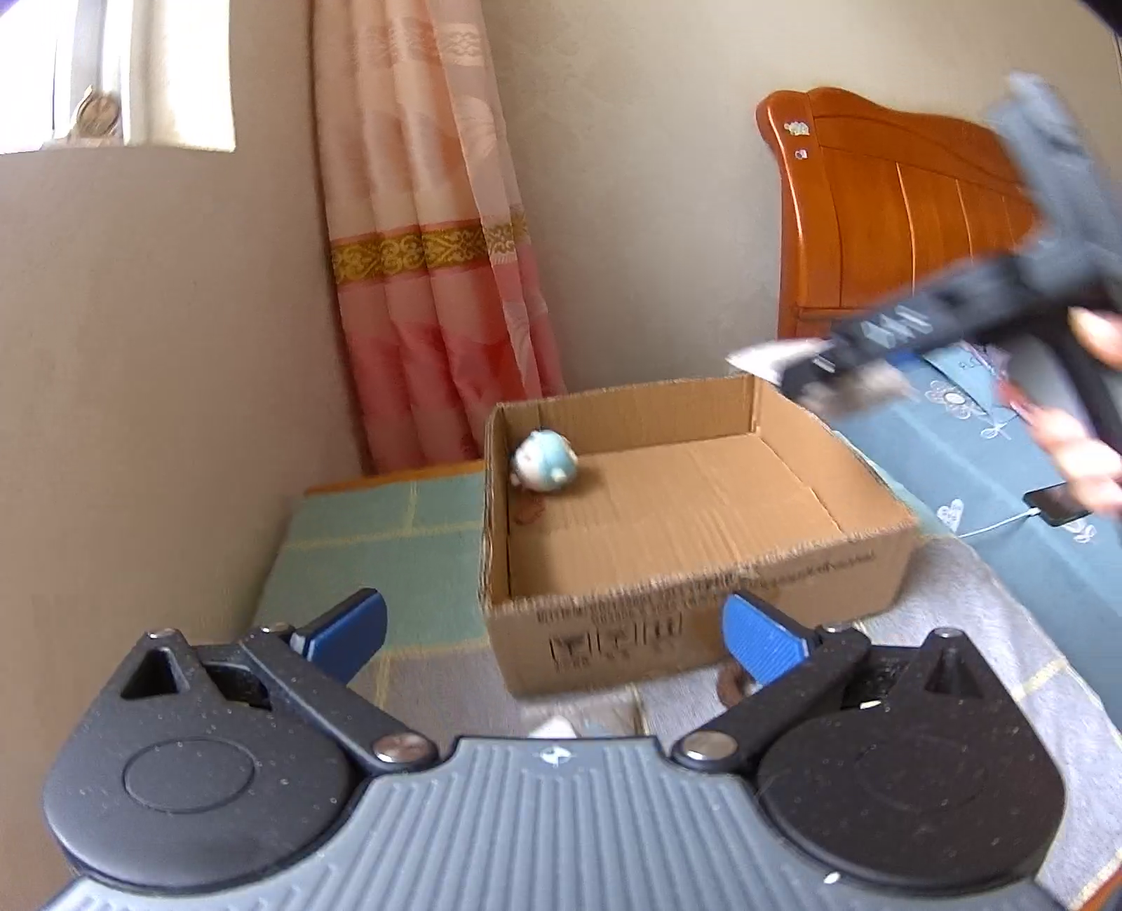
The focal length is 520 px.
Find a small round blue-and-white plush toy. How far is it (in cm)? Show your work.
Location: (545, 463)
Opposite edges: (510, 461), (577, 461)
Size in the image = 577 - 510 = 67 px
Physical size: about 5.3 cm
Distance from the camera = focal length * physical size / size in the image = 520 * 5.3 / 67 = 41.1 cm
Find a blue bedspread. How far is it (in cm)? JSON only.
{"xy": [982, 477], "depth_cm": 59.3}
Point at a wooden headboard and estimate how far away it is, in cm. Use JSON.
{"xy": [898, 211], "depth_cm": 97.3}
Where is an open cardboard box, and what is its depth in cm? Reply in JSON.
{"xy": [702, 582], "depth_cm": 24.5}
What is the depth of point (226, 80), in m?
0.327
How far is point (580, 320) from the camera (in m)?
1.182
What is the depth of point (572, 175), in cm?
102.2
